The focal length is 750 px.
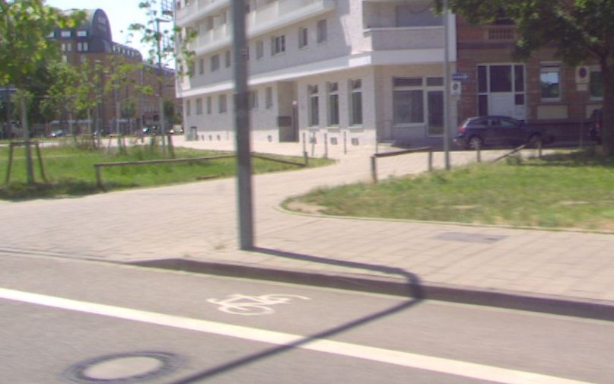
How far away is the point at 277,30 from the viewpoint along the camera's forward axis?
46.7 metres

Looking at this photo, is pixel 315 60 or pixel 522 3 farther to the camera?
pixel 315 60

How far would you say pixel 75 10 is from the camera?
815 inches

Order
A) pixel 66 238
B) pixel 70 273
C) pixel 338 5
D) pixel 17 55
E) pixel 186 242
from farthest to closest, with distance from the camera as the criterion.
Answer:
1. pixel 338 5
2. pixel 17 55
3. pixel 66 238
4. pixel 186 242
5. pixel 70 273

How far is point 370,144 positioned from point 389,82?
121 inches

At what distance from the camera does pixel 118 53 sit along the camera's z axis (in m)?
36.3

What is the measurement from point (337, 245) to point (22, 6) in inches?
560

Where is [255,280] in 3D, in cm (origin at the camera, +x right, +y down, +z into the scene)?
(-52, 90, 828)

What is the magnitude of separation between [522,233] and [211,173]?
13798 millimetres

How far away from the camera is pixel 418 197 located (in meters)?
13.2

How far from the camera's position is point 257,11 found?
4773 centimetres

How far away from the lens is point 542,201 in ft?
38.6

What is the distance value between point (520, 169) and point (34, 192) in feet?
36.8

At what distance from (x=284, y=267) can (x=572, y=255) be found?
122 inches

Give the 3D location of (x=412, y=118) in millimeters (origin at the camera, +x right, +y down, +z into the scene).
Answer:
(5768, -3829, 40318)

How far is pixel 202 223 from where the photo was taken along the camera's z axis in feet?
38.7

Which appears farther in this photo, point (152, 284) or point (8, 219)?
point (8, 219)

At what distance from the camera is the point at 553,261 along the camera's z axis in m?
7.48

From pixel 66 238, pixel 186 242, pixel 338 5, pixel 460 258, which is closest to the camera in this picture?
pixel 460 258

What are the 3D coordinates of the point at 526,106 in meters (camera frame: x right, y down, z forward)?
(10.39, -3.90, 34.13)

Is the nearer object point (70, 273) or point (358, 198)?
point (70, 273)

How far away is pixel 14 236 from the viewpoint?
39.8 feet

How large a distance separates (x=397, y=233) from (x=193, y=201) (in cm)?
594
